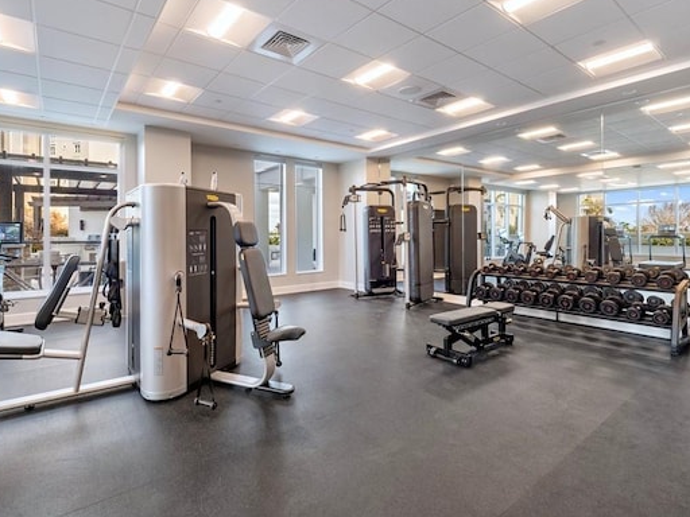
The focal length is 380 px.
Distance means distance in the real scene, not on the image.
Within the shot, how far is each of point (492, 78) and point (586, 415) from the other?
3.80 meters

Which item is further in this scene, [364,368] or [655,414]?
[364,368]

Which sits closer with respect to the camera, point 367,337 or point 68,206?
point 367,337

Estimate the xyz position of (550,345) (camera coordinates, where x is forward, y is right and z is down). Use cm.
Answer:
(461, 238, 99)

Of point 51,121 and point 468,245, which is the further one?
point 468,245

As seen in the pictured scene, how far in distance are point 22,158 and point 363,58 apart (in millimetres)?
5476

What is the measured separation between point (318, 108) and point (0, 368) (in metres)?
4.92

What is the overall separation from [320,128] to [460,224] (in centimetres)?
364

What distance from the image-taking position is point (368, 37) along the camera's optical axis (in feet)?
11.9

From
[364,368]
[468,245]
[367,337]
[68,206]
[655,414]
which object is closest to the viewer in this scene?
[655,414]

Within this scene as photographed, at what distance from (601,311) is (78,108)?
7.40 meters

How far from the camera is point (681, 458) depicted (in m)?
2.37

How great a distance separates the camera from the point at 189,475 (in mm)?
2101

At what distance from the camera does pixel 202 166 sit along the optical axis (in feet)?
23.3

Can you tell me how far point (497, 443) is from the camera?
98.1 inches

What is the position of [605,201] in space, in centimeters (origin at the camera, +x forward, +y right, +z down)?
(604, 402, -91)

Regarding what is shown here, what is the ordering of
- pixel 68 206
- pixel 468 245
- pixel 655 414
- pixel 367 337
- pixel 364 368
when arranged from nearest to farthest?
pixel 655 414
pixel 364 368
pixel 367 337
pixel 68 206
pixel 468 245

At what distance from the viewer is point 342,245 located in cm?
926

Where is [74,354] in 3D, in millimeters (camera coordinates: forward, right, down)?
(2832, -2064, 726)

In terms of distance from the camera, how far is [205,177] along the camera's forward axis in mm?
7196

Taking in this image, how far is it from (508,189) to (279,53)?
6531mm

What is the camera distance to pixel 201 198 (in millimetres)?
3309

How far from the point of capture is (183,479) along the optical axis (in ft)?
6.79
